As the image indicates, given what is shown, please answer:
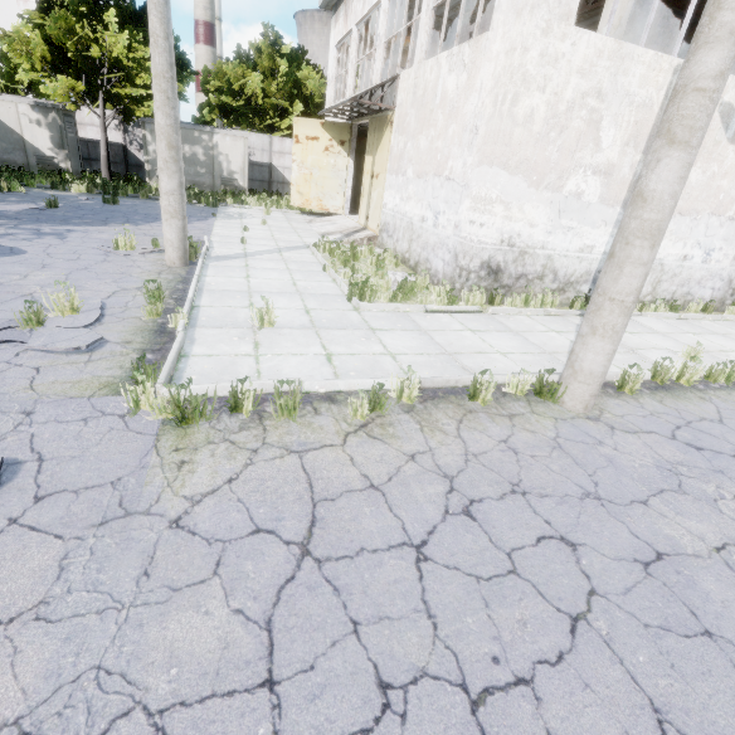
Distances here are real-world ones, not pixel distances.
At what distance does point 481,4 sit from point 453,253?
5.28 m

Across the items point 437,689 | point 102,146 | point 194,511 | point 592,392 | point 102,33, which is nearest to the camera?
point 437,689

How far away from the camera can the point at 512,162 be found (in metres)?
8.16

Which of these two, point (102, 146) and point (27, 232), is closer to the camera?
point (27, 232)

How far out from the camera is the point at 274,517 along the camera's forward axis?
10.4 feet

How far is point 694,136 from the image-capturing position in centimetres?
392

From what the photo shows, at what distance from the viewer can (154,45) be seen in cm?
730

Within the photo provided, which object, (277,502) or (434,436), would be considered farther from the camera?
(434,436)

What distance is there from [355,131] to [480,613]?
64.0ft

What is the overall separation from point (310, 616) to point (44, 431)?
9.88 ft

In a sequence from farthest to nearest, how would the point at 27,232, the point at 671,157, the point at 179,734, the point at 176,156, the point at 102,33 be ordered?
the point at 102,33, the point at 27,232, the point at 176,156, the point at 671,157, the point at 179,734

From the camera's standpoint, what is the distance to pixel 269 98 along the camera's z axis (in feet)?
85.1

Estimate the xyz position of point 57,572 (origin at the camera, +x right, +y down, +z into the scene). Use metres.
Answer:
(-1.95, 1.29, 2.57)

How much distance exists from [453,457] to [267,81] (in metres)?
27.5

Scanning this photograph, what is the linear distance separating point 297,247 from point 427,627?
39.2ft

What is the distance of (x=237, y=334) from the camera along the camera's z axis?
6.18m

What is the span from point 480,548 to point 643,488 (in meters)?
2.11

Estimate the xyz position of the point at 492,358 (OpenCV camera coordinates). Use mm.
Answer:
(2046, -160, 6572)

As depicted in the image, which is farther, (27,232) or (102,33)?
(102,33)

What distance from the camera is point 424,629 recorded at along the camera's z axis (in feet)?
8.34

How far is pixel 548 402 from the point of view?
5.48 metres

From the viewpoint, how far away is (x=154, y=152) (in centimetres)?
2194

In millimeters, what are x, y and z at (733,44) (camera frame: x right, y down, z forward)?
(3335, -2946, 3605)
